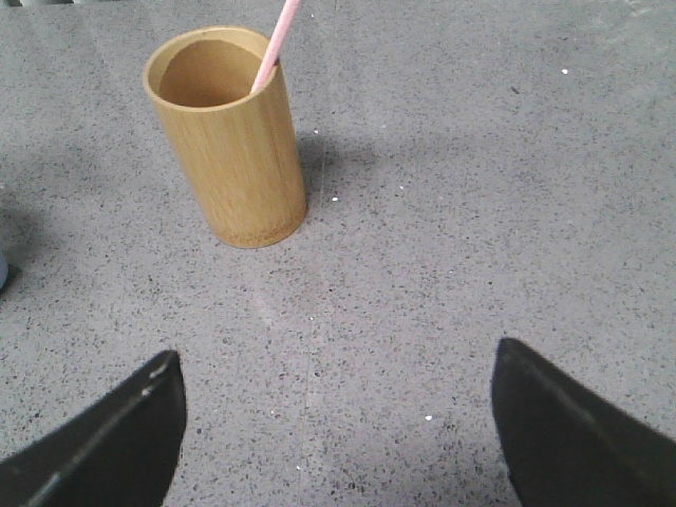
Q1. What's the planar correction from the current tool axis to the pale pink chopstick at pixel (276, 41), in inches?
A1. Move the gripper 1.4 in left and 2.9 in up.

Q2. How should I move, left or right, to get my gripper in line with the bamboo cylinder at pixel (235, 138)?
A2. Easy: left.

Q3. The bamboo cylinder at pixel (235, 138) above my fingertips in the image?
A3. Yes.

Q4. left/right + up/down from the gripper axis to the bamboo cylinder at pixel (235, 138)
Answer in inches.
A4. In the gripper's own frame, pointing the fingers straight at the bamboo cylinder at pixel (235, 138) calls for a shift of 2.4 in left and 0.8 in up.

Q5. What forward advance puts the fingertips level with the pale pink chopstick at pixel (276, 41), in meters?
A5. Roughly 0.206 m ahead of the tips.

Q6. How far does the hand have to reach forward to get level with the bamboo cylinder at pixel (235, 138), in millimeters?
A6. I'd say 199 mm.

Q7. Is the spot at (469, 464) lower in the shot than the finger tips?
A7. Yes.

